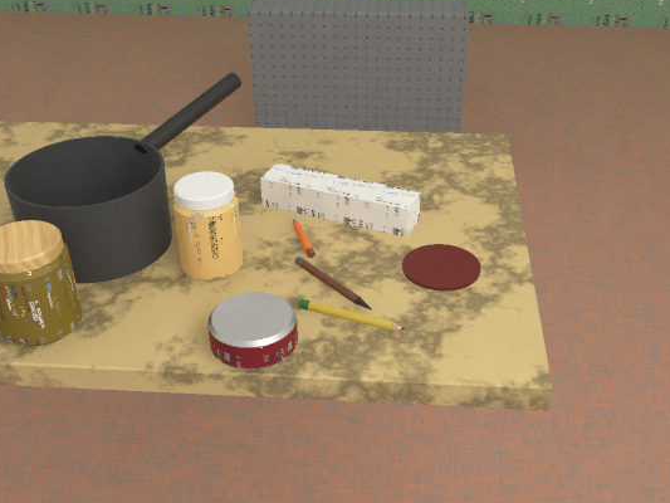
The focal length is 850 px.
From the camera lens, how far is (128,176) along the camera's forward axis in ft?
3.394

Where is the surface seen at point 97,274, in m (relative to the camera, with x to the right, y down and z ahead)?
(-0.255, 0.025, 0.922)

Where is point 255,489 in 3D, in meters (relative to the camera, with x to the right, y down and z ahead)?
(-0.141, 0.423, 1.513)

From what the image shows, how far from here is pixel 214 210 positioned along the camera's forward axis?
878 mm

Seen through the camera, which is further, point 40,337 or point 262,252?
point 262,252

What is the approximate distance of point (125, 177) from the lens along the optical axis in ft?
3.403

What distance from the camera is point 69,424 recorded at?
1660 millimetres

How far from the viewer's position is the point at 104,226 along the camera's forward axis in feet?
2.931

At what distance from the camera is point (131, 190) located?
3.426 ft

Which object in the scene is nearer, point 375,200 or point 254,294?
point 254,294

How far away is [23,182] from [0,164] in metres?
0.221

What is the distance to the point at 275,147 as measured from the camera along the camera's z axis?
1.195 meters

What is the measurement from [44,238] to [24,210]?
96 millimetres

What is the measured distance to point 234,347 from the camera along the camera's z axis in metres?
0.785

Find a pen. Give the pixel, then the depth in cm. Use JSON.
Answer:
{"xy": [348, 315], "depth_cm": 85.7}

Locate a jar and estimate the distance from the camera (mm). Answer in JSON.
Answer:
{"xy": [208, 225], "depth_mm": 881}

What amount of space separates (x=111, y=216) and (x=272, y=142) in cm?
36.8

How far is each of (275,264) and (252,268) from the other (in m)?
0.027
